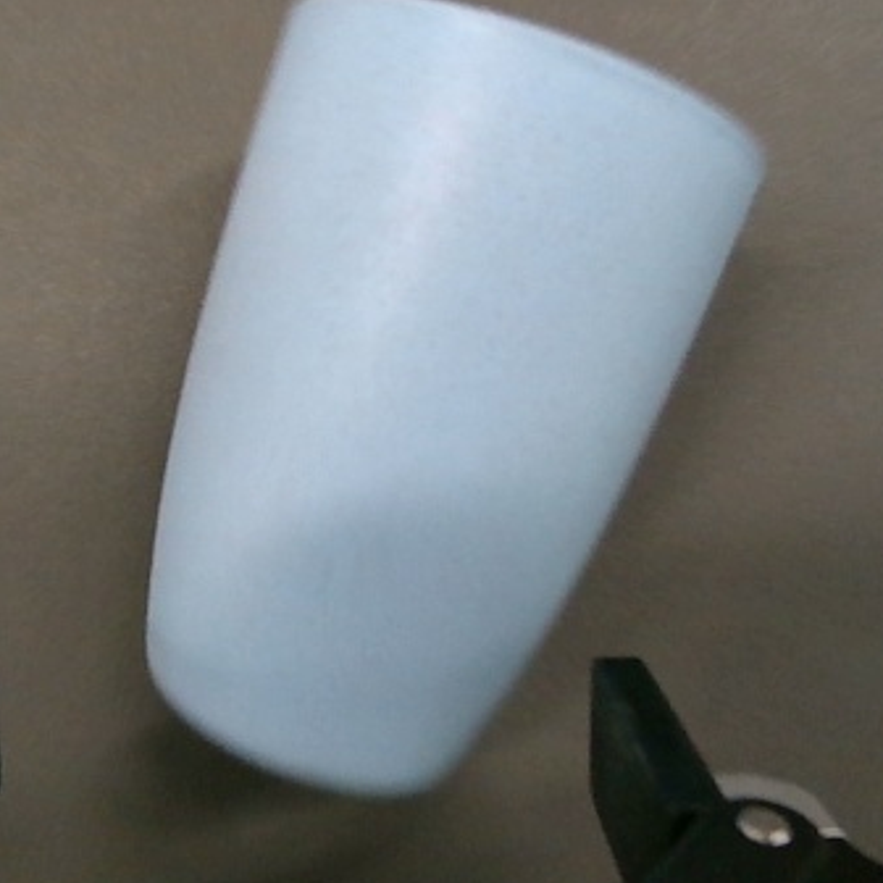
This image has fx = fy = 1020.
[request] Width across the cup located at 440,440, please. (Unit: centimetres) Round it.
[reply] 7 centimetres
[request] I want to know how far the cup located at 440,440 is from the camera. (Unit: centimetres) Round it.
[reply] 13 centimetres
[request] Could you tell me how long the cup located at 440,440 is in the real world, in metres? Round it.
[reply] 0.11 metres
